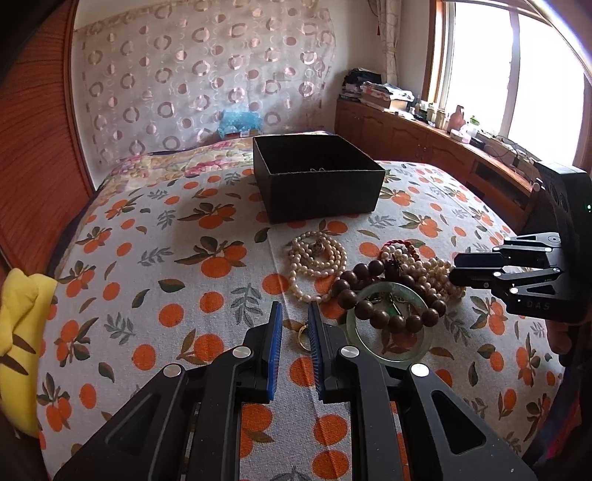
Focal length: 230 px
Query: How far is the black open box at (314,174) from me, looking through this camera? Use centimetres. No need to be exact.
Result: Roughly 20 centimetres from the viewpoint.
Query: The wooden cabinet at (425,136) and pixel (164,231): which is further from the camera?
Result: I'd go with the wooden cabinet at (425,136).
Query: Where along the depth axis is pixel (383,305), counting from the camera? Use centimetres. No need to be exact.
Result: 17 centimetres.
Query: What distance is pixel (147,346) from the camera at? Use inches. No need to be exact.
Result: 5 inches from the camera.
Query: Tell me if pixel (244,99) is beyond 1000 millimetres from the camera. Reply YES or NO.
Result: YES
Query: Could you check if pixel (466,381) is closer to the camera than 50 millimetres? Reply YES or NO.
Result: NO
